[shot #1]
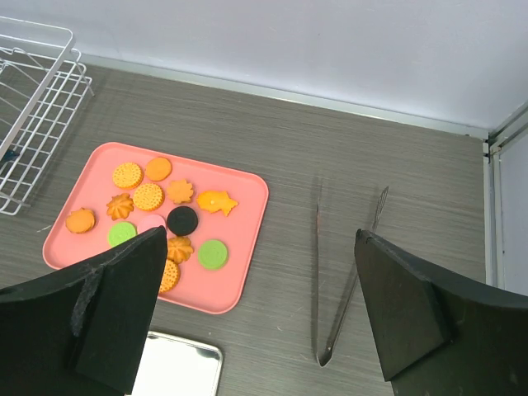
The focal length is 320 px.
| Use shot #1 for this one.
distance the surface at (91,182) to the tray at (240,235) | 264 mm |
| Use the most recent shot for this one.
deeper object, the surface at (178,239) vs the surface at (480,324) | The surface at (178,239) |
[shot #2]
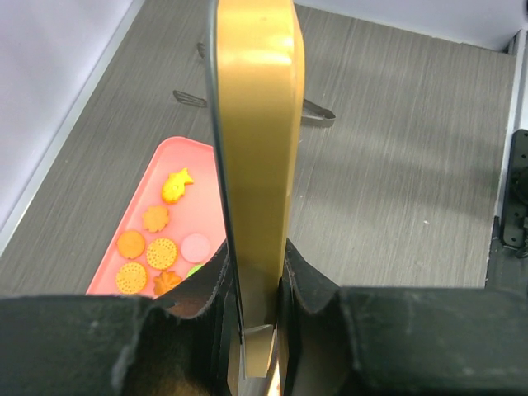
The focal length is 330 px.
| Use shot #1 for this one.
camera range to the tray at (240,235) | 493 mm |
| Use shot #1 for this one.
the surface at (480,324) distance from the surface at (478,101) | 592 mm |
